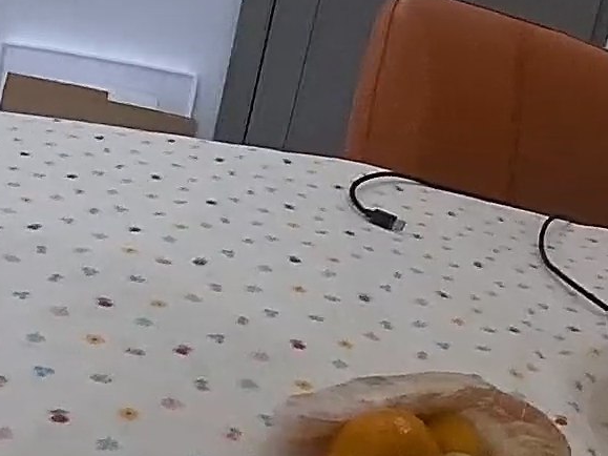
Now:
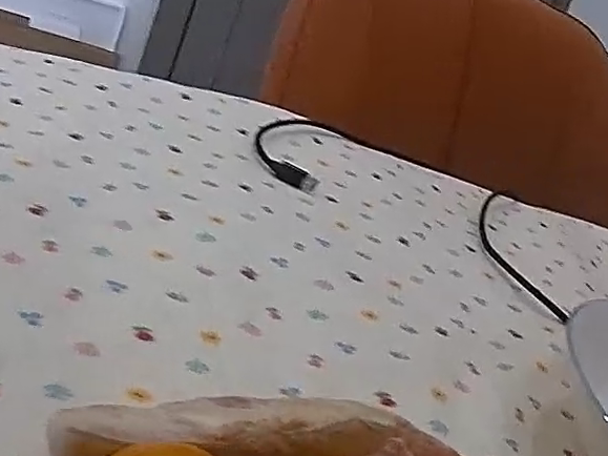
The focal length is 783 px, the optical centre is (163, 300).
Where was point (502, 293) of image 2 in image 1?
[560, 298]
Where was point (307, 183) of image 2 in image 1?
[396, 225]
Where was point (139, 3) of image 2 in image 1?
[209, 70]
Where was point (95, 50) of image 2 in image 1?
[174, 118]
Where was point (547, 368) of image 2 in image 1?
[599, 352]
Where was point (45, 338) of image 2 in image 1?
[230, 352]
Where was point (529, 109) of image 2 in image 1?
[577, 139]
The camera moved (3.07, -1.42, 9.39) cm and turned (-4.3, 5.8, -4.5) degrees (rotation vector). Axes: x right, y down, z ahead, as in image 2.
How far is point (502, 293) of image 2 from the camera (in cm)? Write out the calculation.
Same point in image 1: (560, 298)
Lens distortion: too large to triangulate
Depth ~ 38.3 cm
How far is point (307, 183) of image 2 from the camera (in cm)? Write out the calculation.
Same point in image 1: (396, 225)
Lens distortion: too large to triangulate
Depth ~ 41.4 cm
